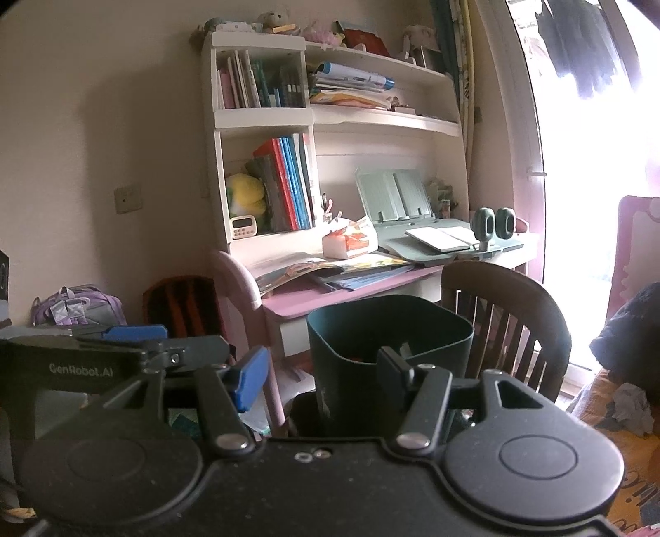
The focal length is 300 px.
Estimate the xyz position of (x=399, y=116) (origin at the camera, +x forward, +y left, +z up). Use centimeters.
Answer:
(102.9, -28.9, 62.3)

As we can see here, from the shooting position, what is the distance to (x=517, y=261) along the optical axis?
88.8 cm

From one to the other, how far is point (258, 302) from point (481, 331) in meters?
0.472

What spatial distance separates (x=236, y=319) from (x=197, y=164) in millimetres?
530

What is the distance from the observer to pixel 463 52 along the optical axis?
1010mm

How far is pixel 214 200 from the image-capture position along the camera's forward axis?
891 mm

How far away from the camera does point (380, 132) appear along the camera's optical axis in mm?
1193

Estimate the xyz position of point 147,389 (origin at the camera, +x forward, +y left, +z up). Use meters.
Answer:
(0.072, 0.049, -0.030)

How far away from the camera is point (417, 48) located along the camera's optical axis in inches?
42.51

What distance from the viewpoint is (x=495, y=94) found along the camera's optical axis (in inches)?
41.38

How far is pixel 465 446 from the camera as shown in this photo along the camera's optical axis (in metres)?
0.052

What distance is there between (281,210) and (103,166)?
62.1 cm

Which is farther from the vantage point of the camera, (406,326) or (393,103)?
(393,103)

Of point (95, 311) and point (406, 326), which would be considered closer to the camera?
point (406, 326)

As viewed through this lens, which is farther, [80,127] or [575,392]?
[575,392]

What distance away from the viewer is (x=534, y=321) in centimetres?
40.9

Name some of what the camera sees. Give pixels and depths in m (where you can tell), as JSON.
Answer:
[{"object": "bin", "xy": [433, 326], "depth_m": 0.506}, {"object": "crumpled grey tissue", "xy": [631, 405]}]

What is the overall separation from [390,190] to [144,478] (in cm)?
117.9
